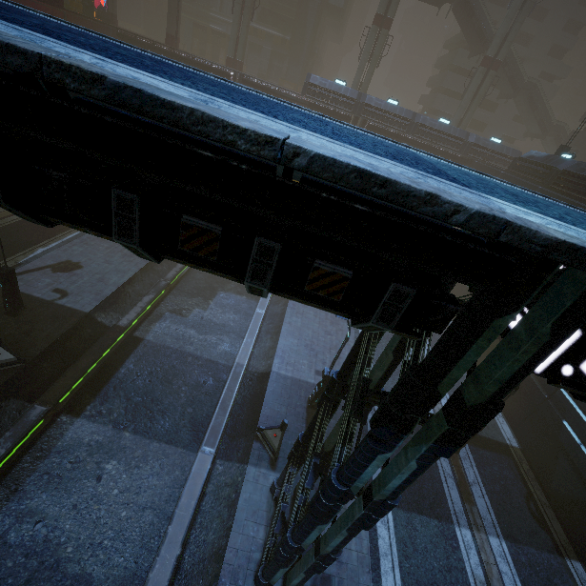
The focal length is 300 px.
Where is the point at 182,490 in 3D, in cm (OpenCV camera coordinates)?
(-401, 715, 1105)

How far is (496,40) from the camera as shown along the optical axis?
116 feet

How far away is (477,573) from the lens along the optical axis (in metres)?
11.3

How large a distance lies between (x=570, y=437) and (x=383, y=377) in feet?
46.0

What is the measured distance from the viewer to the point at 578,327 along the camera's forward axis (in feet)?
11.2

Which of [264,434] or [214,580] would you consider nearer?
[214,580]

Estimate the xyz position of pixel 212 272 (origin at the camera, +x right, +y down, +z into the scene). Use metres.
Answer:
(-0.93, -0.23, 3.53)

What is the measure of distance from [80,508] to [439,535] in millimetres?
13340

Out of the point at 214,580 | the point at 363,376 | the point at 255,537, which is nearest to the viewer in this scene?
the point at 363,376

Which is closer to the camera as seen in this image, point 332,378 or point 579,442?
point 332,378

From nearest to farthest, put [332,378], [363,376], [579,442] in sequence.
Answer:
[363,376]
[332,378]
[579,442]

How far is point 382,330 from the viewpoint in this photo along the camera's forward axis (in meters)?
3.25

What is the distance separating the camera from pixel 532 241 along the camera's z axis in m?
1.65

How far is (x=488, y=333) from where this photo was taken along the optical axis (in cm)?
356

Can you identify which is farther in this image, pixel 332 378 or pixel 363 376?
pixel 332 378

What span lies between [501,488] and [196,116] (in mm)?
19705

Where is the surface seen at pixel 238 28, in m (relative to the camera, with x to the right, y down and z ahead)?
(-6.72, -32.76, 37.78)

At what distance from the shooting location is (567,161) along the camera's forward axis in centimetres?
2141

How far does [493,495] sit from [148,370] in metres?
17.6

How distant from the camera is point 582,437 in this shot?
14.2 m

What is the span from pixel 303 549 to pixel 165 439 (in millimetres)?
7973

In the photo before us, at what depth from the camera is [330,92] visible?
31.1m

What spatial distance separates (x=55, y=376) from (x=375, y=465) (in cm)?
1461
